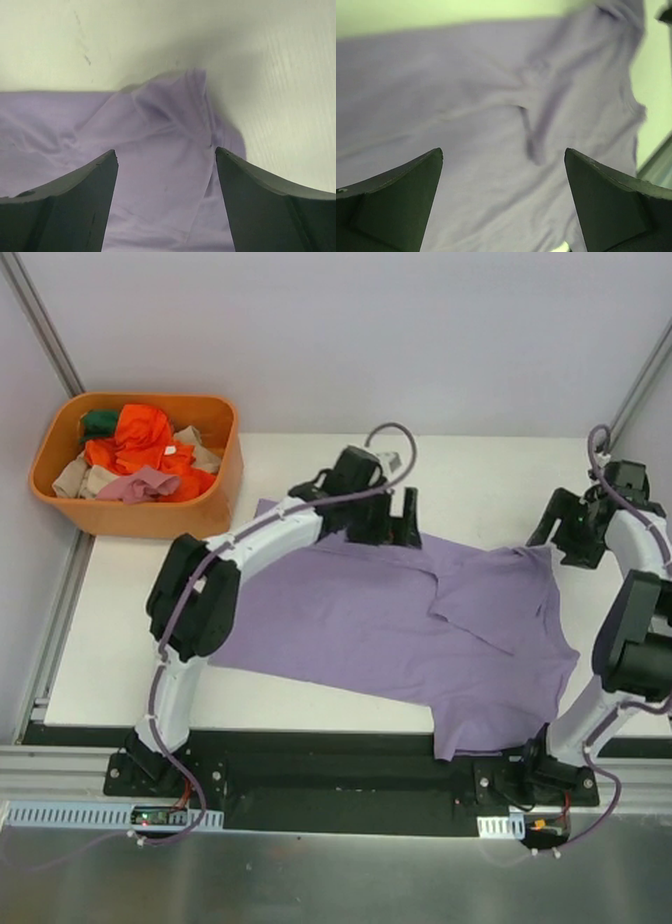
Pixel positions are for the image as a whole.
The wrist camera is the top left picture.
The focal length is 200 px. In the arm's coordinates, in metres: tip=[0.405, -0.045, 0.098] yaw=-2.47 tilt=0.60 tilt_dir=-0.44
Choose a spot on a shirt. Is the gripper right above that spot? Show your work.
Shirt: pixel (168, 126)
Going straight down, the gripper lands at: (187, 122)
Error right in the image ≈ -0.021 m
Error up in the image ≈ -0.006 m
Image right, in the arm's axes = (cos(yaw), sin(yaw)) = (cos(-2.47), sin(-2.47)) = (-0.783, -0.622)
Image up, in the arm's axes = (-sin(yaw), cos(yaw)) = (0.622, -0.783)
Move = error right × image right + error up × image up = -0.021 × (-0.783, -0.622) + (-0.006) × (0.622, -0.783) = (0.013, 0.018) m
Target = tip + move = (0.405, -0.045) + (0.013, 0.018) = (0.418, -0.027) m
Distance to move = √(0.013² + 0.018²) = 0.022 m
Lined up (within 0.02 m)? 0.022 ≥ 0.02, so no
